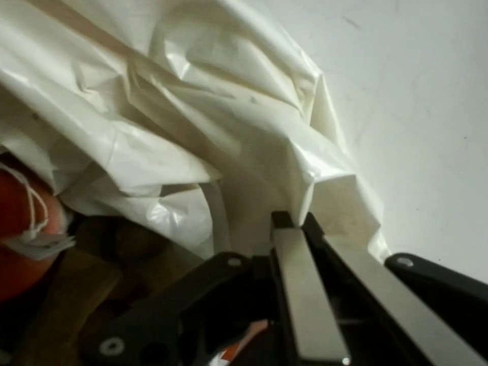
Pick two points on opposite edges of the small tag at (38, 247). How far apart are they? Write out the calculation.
Real span ~ 1.0 cm
Edges: (37, 235), (40, 259)
Apparent span = sqrt((40 - 37)**2 + (259 - 235)**2) = 24 px
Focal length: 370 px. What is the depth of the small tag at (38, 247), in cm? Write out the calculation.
Depth = focal length * real span / apparent span = 370 * 1.0 / 24 = 15.4 cm
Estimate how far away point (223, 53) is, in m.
0.13
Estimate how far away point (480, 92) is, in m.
0.16
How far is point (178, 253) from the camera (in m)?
0.17
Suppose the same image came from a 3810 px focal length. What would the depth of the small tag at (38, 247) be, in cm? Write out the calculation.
Depth = focal length * real span / apparent span = 3810 * 1.0 / 24 = 158.8 cm
